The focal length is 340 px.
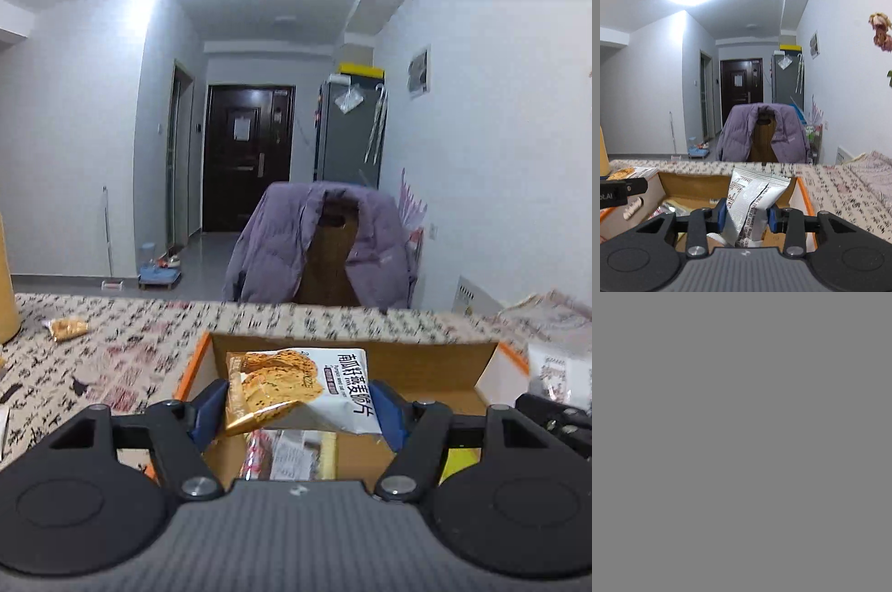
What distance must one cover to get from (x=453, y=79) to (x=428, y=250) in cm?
100.4

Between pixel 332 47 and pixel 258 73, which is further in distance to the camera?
pixel 258 73

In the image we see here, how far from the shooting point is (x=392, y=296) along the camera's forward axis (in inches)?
44.02

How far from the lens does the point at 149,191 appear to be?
2696 millimetres

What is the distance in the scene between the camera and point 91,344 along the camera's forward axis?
16.04 inches

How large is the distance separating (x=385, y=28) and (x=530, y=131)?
252.3cm

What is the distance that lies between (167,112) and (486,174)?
2928mm

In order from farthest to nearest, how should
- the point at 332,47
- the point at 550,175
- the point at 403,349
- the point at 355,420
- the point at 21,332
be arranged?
the point at 332,47 → the point at 550,175 → the point at 21,332 → the point at 403,349 → the point at 355,420

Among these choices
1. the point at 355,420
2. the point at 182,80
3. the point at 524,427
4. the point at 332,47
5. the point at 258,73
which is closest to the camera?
the point at 524,427

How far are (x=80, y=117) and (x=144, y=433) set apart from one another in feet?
9.786

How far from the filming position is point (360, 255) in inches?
43.04

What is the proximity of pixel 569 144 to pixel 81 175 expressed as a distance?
9.922 feet

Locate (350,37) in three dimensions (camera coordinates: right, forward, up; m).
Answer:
(0.567, 2.859, 2.795)

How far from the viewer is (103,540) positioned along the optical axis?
1.47 inches

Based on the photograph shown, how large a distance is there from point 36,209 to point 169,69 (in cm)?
178.7

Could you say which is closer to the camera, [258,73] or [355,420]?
[355,420]

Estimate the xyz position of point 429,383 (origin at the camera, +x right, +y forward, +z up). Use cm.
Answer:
(15.3, 36.0, -9.9)

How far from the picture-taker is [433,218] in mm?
1790

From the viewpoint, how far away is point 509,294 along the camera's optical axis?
1.098 meters

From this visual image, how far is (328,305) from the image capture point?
1156 mm

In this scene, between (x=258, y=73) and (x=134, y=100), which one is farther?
(x=258, y=73)

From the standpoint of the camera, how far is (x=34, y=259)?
2421 millimetres

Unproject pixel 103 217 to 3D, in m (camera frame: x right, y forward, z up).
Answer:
(-1.554, 2.384, 0.632)
